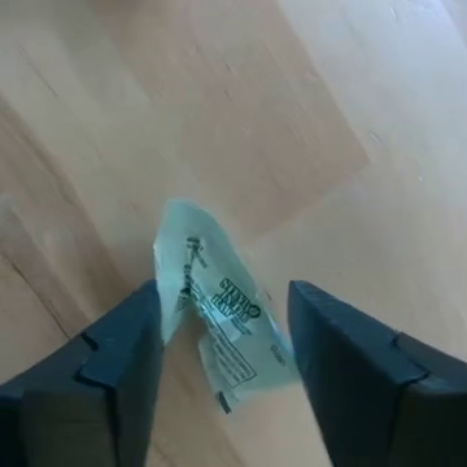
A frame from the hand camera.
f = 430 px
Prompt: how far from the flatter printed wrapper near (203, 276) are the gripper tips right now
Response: 1.4 centimeters

